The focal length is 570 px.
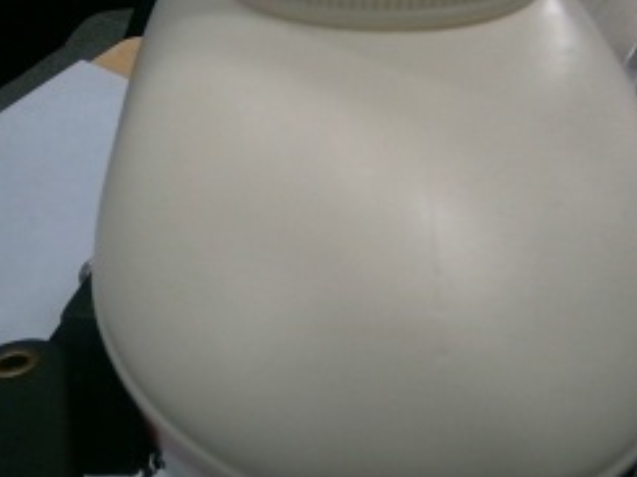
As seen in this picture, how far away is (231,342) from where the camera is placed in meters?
0.058

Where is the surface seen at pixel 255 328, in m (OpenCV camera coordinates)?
(-0.006, 0.009, 0.058)

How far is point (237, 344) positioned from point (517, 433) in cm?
2.9

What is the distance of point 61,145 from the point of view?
1.510ft

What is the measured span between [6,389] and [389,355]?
4.6cm

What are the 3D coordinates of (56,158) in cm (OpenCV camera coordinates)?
(-21.4, -6.5, 45.0)

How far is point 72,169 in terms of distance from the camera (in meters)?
0.443

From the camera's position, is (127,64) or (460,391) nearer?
(460,391)

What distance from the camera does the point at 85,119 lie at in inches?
18.92

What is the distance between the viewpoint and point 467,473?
57mm

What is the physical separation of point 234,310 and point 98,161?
1.418ft

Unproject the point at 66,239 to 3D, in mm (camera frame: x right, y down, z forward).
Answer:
(-181, 1, 398)

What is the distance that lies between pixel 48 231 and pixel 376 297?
400 mm

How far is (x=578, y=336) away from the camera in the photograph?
0.199 ft

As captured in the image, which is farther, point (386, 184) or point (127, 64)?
point (127, 64)

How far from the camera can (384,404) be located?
57 mm

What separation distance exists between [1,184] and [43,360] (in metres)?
0.423

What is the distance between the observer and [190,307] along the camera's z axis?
60 millimetres

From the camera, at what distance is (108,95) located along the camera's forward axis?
501 millimetres
